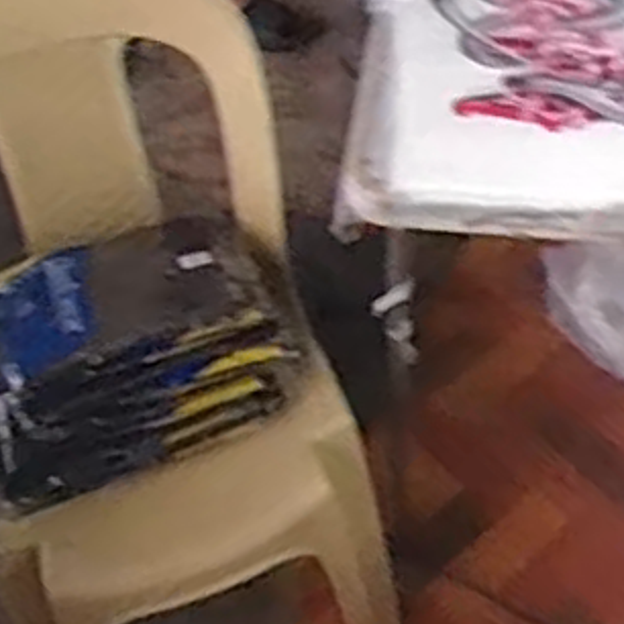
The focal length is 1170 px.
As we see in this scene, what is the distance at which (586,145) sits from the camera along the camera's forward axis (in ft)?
3.523

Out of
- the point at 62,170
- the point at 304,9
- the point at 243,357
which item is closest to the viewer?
the point at 243,357

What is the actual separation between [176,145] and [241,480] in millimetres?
1247

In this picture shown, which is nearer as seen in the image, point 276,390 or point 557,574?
point 276,390

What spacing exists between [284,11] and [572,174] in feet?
5.790

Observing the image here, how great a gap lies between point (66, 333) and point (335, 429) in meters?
0.300

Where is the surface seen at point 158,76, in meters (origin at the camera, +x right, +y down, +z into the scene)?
(-0.316, -0.482, 2.373)

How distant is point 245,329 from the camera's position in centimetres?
119.2

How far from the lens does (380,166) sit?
107.6 centimetres

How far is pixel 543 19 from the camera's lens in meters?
1.188

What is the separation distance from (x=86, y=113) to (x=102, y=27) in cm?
14.9

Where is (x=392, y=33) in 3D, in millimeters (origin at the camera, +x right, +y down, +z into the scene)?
(83, -288, 1187)

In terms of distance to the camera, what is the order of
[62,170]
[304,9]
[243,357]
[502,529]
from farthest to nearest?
[304,9]
[502,529]
[62,170]
[243,357]

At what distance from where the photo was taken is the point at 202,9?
51.59 inches

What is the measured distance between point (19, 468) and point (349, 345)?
0.711m

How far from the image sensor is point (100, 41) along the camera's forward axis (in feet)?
4.297

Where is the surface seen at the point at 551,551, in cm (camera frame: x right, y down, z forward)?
(34.7, 34.5, 171.0)

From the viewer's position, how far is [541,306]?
77.47 inches

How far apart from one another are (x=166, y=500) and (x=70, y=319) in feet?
0.705

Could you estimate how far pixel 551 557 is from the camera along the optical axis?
171.2 centimetres

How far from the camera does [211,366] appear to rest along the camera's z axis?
47.34 inches

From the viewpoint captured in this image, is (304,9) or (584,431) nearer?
(584,431)

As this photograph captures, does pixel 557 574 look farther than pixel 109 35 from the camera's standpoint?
Yes
